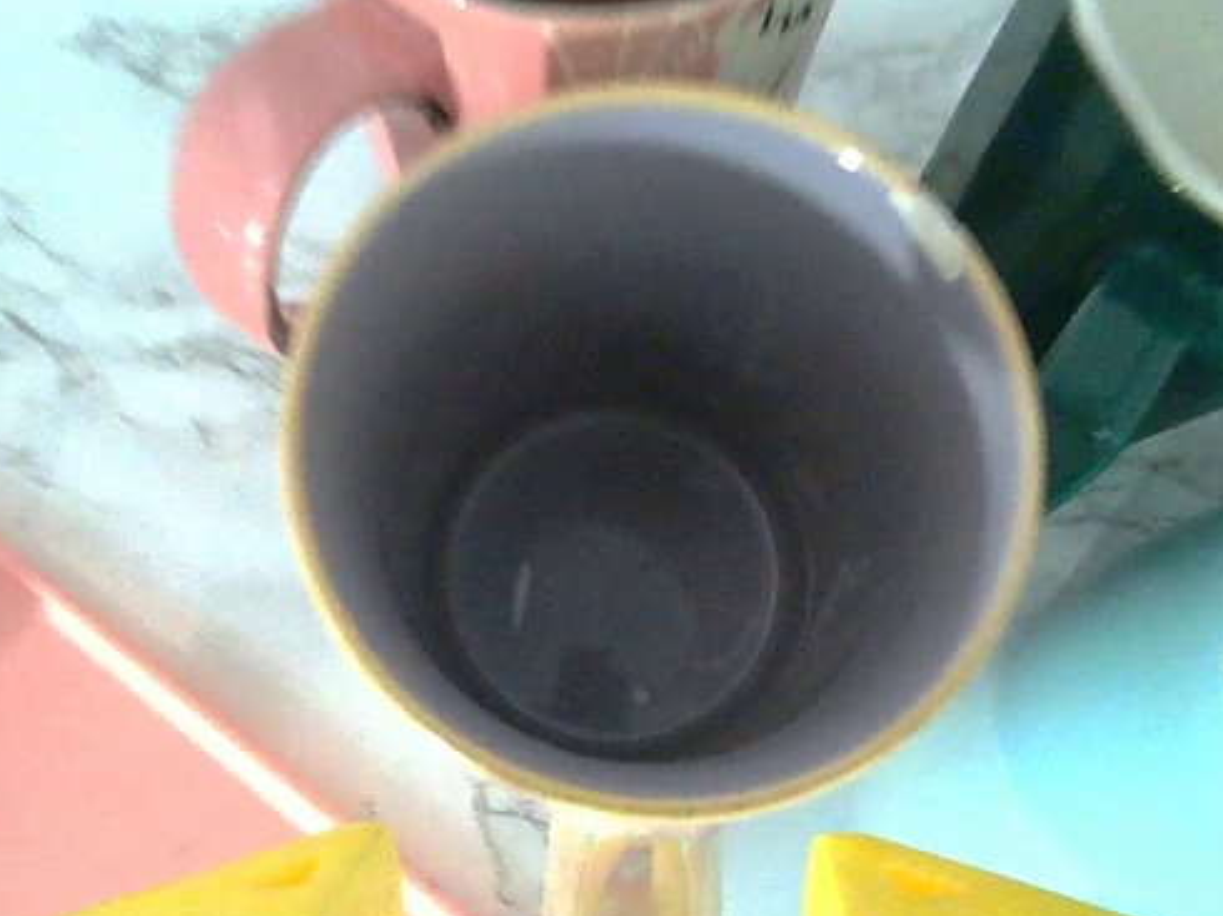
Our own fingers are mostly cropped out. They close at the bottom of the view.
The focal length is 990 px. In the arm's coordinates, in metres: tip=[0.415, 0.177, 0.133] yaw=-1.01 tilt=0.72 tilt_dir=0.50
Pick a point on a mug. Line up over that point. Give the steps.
Mug: at (662, 428)
Going straight down, the gripper lands at: (597, 864)
Error right in the image ≈ 0.017 m
Error up in the image ≈ 0.086 m
Image right, in the arm's axes = (cos(yaw), sin(yaw)) = (cos(-1.01), sin(-1.01)) = (0.532, -0.847)
Image up, in the arm's axes = (-sin(yaw), cos(yaw)) = (0.847, 0.532)
Move = error right × image right + error up × image up = 0.017 × (0.532, -0.847) + 0.086 × (0.847, 0.532) = (0.082, 0.031) m
Target = tip + move = (0.415, 0.177) + (0.082, 0.031) = (0.497, 0.208) m
Length of the move = √(0.082² + 0.031²) = 0.088 m
Lined up before the move (within 0.02 m)? 0.088 ≥ 0.02, so no
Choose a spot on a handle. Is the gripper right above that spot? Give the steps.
Handle: at (345, 56)
Going straight down, the gripper lands at: (597, 864)
Error right in the image ≈ -0.034 m
Error up in the image ≈ 0.100 m
Image right, in the arm's axes = (cos(yaw), sin(yaw)) = (cos(-1.01), sin(-1.01)) = (0.532, -0.847)
Image up, in the arm's axes = (-sin(yaw), cos(yaw)) = (0.847, 0.532)
Move = error right × image right + error up × image up = -0.034 × (0.532, -0.847) + 0.100 × (0.847, 0.532) = (0.067, 0.082) m
Target = tip + move = (0.415, 0.177) + (0.067, 0.082) = (0.482, 0.259) m
Length of the move = √(0.067² + 0.082²) = 0.106 m
Lined up (within 0.02 m)? 0.106 ≥ 0.02, so no
